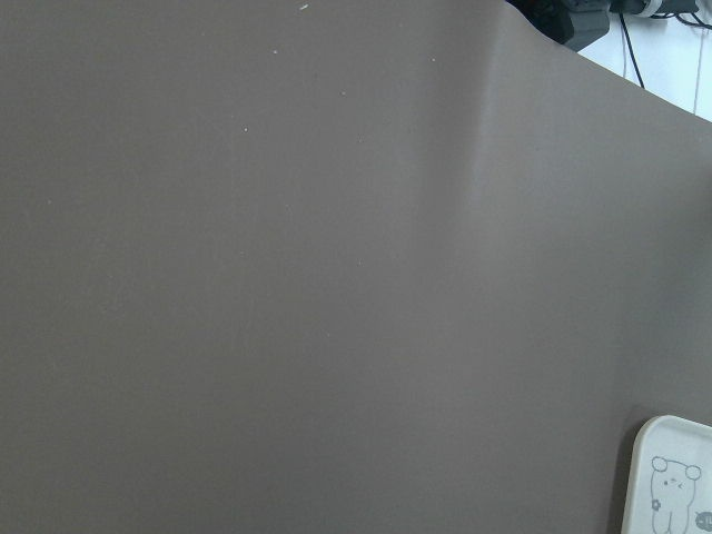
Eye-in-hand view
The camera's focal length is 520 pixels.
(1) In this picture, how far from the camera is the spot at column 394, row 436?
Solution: 367 mm.
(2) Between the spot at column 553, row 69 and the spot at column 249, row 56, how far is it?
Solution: 279 mm.
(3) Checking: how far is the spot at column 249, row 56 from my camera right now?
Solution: 377 mm.
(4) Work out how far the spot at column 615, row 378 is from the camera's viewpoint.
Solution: 443 mm.
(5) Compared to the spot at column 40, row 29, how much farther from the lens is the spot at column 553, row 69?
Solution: 145 mm.
